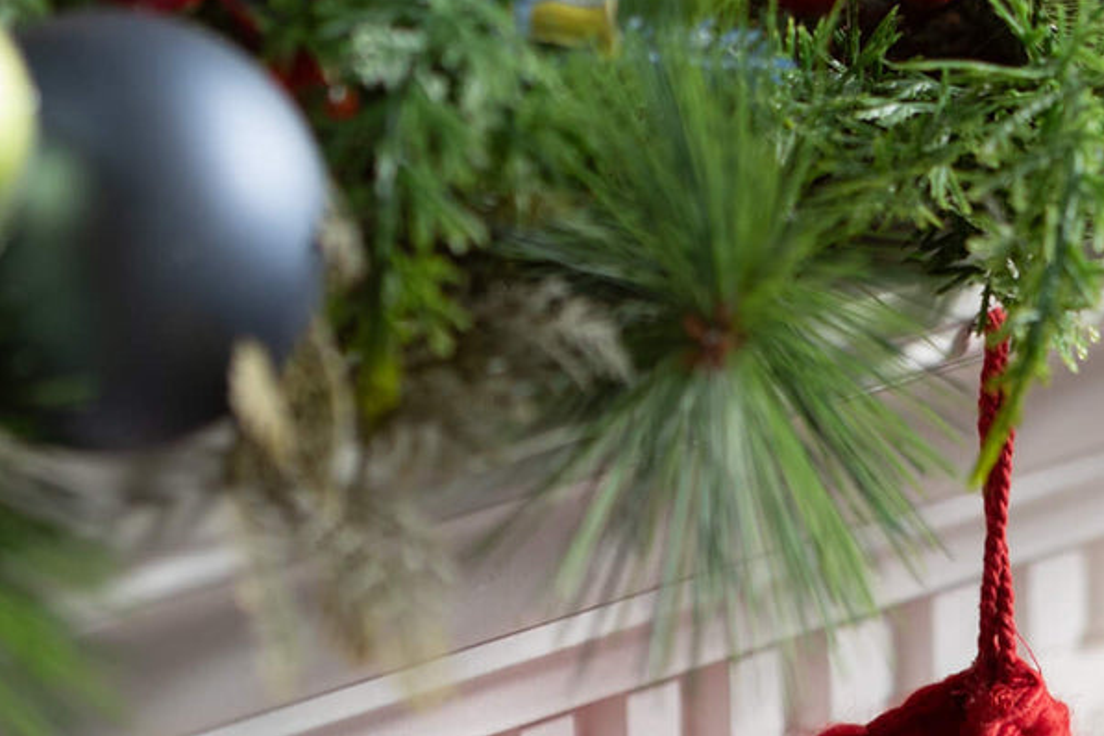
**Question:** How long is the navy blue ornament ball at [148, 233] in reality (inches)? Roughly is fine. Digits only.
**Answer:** 2

